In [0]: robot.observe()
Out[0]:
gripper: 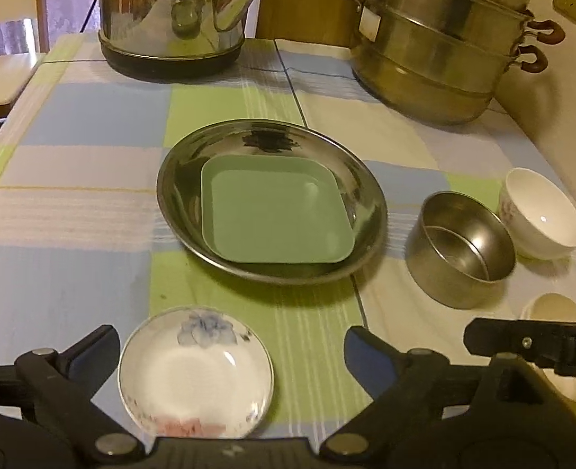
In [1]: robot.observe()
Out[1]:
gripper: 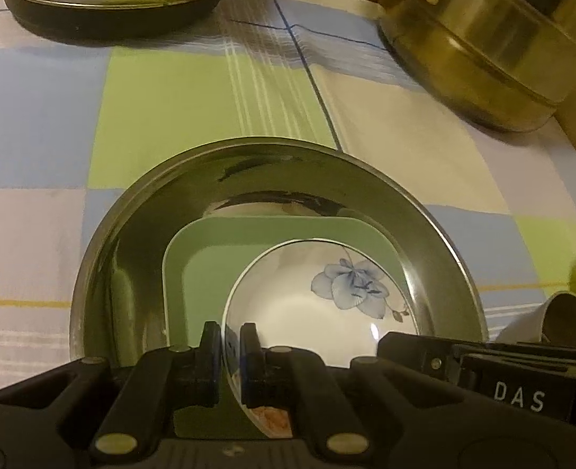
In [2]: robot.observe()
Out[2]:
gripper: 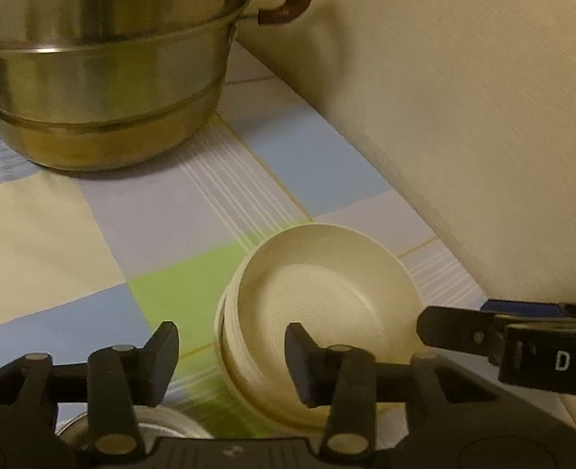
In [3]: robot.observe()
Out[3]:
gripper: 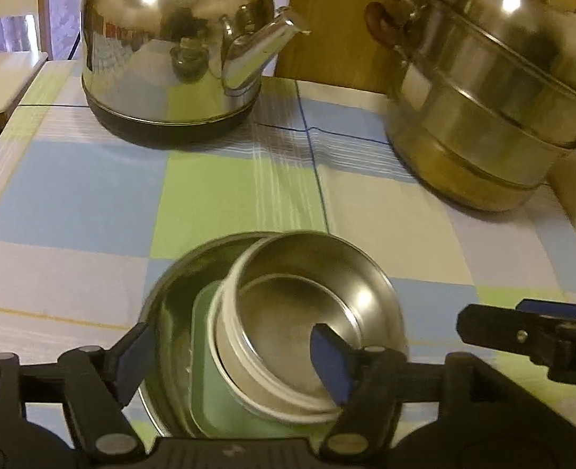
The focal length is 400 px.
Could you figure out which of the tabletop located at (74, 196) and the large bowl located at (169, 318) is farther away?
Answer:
The tabletop.
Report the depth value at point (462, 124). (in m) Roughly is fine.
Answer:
0.40 m.
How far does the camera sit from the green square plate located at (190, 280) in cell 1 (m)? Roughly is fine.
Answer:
0.19 m.
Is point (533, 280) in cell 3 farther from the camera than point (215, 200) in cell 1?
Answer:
Yes.
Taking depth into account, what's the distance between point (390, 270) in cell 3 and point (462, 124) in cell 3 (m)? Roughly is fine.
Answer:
0.18 m.
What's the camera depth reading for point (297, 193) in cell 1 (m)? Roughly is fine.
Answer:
0.23 m.
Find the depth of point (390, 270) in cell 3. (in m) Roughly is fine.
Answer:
0.37 m.
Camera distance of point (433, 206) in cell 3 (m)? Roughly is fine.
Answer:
0.46 m.
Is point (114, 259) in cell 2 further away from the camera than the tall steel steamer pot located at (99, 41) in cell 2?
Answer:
Yes.
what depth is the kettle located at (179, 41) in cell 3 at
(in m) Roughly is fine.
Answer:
0.34 m.
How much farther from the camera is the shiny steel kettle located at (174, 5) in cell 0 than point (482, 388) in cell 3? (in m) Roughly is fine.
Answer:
0.35 m.
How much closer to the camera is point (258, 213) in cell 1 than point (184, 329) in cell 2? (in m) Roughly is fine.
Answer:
0.06 m.
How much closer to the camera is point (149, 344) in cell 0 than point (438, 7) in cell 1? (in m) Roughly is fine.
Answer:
0.06 m.
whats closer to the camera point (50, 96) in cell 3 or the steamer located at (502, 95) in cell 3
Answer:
The steamer located at (502, 95) in cell 3.
